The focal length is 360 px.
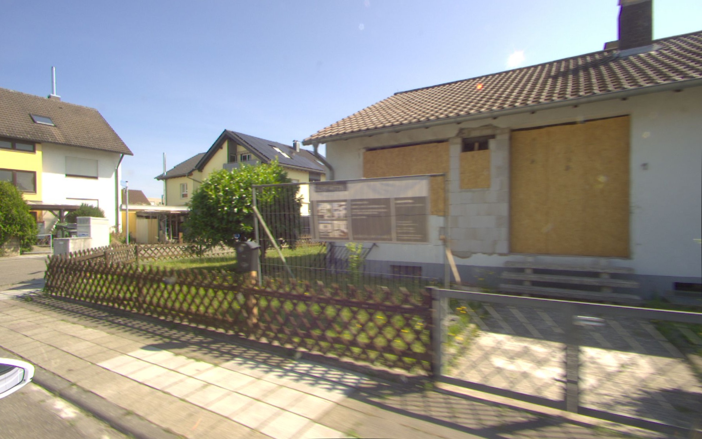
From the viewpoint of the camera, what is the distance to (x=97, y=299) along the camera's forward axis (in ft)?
20.9

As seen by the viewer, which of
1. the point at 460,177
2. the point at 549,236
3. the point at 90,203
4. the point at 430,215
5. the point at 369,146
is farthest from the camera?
the point at 90,203

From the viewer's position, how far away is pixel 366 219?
532 centimetres

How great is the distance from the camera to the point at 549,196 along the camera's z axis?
719 cm

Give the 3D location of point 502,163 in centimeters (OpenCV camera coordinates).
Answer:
(309, -123, 733)

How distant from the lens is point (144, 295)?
565 cm

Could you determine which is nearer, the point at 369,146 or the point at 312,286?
the point at 312,286

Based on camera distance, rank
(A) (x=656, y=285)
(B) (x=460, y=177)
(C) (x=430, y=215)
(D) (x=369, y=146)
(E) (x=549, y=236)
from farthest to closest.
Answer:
(D) (x=369, y=146) → (B) (x=460, y=177) → (E) (x=549, y=236) → (A) (x=656, y=285) → (C) (x=430, y=215)

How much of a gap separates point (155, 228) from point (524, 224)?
26944 mm

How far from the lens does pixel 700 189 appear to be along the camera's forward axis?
19.1ft

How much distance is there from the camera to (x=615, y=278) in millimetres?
6384

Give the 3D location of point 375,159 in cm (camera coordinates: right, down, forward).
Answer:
(59, -157, 881)

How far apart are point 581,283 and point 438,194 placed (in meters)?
3.21

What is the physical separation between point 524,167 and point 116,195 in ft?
96.7

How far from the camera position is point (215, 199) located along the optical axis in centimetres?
813

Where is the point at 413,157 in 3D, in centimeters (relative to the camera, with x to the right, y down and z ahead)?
(144, -154, 834)

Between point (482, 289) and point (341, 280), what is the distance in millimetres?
2994

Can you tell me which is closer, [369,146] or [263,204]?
[263,204]

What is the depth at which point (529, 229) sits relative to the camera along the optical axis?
736 centimetres

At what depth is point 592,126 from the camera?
6766mm

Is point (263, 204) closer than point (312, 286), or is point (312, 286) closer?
point (312, 286)

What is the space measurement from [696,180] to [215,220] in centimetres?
897

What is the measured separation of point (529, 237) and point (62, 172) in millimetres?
29496
